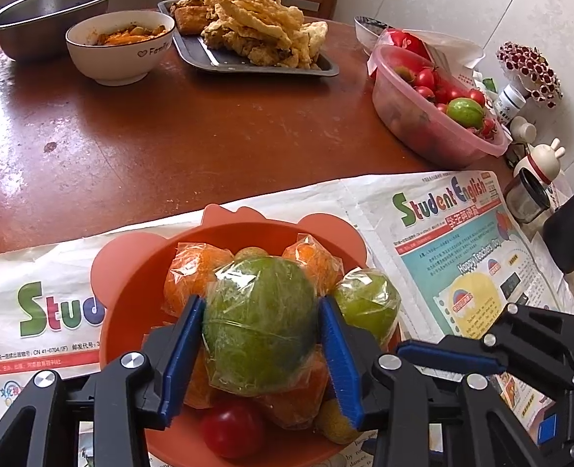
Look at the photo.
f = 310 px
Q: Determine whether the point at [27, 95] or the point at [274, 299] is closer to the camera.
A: point at [274, 299]
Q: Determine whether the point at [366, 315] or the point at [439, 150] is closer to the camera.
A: point at [366, 315]
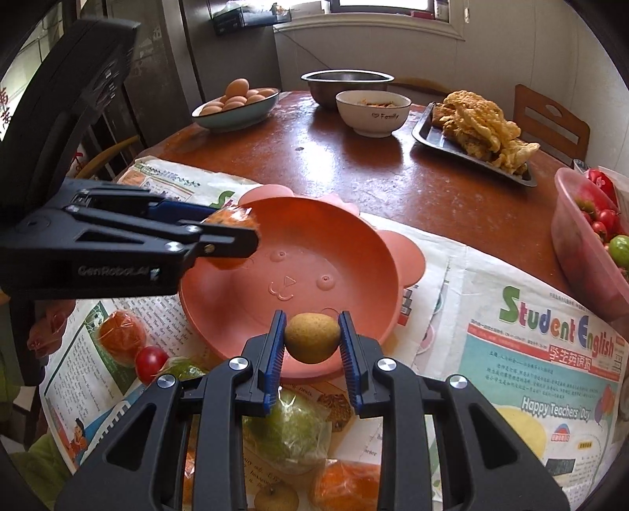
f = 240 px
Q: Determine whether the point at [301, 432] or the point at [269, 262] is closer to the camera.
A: point at [301, 432]
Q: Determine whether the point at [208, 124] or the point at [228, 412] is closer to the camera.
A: point at [228, 412]
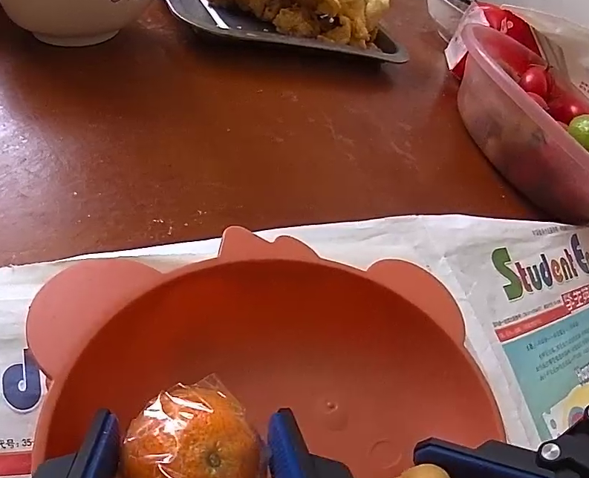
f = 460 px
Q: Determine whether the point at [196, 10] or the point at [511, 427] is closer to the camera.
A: point at [511, 427]
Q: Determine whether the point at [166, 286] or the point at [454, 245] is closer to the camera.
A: point at [166, 286]
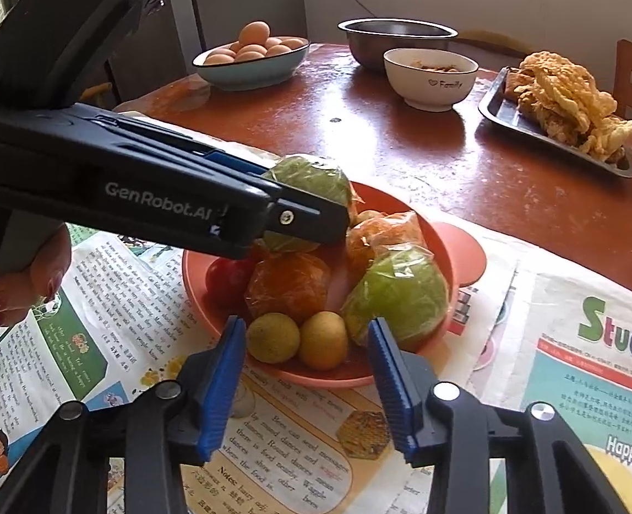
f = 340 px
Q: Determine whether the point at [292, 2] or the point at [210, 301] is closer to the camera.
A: point at [210, 301]
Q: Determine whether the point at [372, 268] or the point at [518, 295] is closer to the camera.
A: point at [372, 268]
